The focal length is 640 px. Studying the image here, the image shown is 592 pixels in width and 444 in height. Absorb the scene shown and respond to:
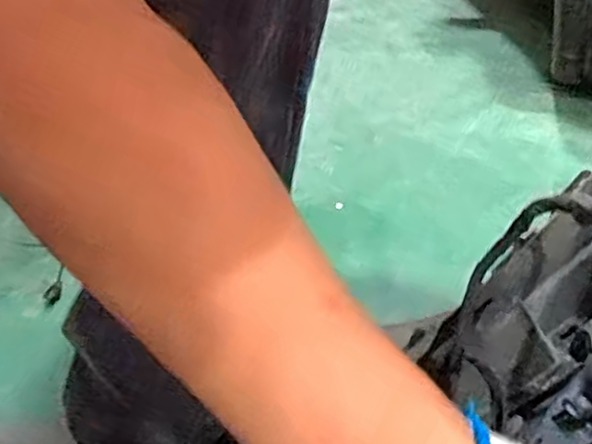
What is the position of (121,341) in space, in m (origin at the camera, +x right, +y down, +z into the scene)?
(-0.134, 0.093, 0.496)

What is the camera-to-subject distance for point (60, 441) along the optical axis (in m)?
0.64

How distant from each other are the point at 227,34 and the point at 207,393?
24.4 cm

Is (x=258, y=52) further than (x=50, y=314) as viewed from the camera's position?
No

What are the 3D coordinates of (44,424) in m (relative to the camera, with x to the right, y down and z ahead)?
(-0.263, 0.214, 0.672)

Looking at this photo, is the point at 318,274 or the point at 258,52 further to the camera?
the point at 258,52

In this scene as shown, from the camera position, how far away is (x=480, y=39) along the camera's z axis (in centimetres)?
215.3

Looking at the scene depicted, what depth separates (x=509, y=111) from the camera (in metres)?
1.36

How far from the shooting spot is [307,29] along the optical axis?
0.45m

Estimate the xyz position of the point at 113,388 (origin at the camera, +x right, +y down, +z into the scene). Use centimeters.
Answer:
(-14.4, 13.3, 50.6)

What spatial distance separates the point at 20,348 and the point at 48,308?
0.308 ft

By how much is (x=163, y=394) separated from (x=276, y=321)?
32.6 cm

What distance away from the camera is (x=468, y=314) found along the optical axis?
0.42 metres

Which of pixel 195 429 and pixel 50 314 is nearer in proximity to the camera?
pixel 195 429

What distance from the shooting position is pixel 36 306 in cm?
89.4

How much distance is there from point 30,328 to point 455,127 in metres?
0.94

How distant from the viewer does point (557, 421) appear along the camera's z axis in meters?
0.35

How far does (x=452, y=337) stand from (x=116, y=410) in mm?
273

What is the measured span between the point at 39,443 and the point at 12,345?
194 mm

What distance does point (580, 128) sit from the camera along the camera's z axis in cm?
127.8

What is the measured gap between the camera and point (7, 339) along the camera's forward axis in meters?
0.82

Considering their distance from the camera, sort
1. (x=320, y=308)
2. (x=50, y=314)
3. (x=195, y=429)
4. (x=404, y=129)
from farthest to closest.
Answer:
(x=404, y=129) > (x=50, y=314) > (x=195, y=429) > (x=320, y=308)

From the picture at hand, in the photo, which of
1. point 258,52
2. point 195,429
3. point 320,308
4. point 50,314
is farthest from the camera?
point 50,314
